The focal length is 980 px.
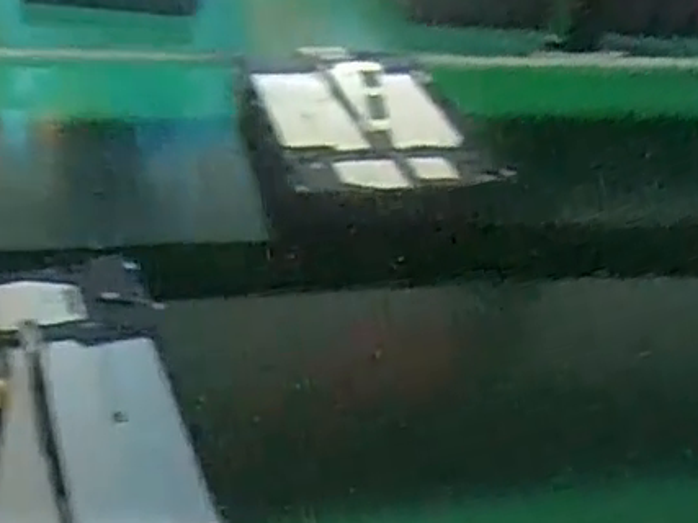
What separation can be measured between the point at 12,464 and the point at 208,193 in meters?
0.910

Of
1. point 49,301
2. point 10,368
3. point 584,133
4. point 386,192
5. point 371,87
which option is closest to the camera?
point 10,368

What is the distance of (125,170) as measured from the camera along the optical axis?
4.133 feet

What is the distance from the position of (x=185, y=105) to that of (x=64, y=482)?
91.8cm

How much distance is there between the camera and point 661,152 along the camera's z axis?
1.070m

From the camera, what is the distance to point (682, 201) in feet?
3.529

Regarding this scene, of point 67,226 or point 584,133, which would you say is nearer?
point 584,133

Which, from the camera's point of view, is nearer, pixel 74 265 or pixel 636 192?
pixel 74 265

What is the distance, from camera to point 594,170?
42.09 inches

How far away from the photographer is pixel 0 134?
3.762 ft

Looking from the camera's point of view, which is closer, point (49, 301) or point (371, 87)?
point (49, 301)

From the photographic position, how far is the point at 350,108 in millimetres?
733

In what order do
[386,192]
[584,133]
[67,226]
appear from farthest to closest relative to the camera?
[67,226] > [584,133] > [386,192]

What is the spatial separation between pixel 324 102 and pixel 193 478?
1.256ft

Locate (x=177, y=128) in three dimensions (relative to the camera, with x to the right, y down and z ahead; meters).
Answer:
(-0.223, -0.173, 1.278)

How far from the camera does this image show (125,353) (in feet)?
1.554

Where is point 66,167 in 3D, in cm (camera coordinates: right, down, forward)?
(-34.9, -11.6, 121.9)

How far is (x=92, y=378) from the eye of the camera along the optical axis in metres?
0.456

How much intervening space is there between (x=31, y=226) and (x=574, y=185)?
63.9cm

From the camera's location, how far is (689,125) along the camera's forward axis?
106.7 centimetres

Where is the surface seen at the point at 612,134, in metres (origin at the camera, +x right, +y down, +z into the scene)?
(0.286, -0.137, 1.065)

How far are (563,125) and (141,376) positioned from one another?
70.5 cm

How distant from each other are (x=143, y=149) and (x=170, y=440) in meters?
0.881
